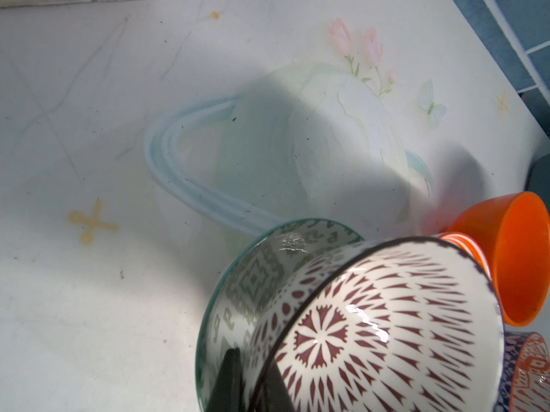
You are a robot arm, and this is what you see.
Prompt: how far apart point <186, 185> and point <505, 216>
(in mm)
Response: 249 mm.

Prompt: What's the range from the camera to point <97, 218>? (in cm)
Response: 11.8 cm.

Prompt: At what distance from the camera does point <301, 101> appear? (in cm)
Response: 18.7 cm.

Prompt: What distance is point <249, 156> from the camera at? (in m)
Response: 0.164 m.

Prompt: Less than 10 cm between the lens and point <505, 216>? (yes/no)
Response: No.

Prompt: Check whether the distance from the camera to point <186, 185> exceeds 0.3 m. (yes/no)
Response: No.

